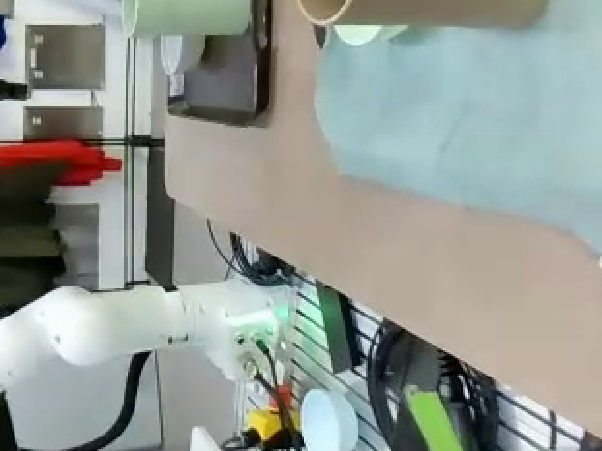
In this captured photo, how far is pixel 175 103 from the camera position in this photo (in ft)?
3.812

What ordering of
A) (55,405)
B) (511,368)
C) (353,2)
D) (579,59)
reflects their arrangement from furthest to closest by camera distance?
1. (55,405)
2. (511,368)
3. (579,59)
4. (353,2)

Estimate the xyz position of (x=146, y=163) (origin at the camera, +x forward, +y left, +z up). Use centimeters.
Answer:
(454.8, 101.8, 41.0)

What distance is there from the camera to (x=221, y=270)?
138.81 inches

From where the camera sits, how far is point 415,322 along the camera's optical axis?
622 mm

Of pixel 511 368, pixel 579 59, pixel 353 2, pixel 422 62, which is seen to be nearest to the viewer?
pixel 353 2

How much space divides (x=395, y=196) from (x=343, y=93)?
0.115 meters

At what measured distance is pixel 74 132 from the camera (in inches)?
167.19

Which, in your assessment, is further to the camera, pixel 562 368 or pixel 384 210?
pixel 384 210

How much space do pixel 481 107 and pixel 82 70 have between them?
13.279 ft

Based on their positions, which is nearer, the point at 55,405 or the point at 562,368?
the point at 562,368

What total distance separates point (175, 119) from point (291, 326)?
41.1cm

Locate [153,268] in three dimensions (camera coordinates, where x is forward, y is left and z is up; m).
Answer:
(4.617, 0.979, -0.288)

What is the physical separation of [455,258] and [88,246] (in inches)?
166.88

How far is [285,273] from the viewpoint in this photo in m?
1.148

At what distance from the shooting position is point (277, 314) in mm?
1172

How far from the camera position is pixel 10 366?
1006 millimetres

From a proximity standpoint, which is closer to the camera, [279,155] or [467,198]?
[467,198]

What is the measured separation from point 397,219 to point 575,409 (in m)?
0.252

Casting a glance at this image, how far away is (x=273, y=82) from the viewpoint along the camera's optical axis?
849 millimetres

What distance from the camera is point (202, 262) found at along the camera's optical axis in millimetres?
3801

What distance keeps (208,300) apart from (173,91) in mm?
364

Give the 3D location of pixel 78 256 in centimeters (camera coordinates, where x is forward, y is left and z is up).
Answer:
(450.2, 147.4, -21.1)
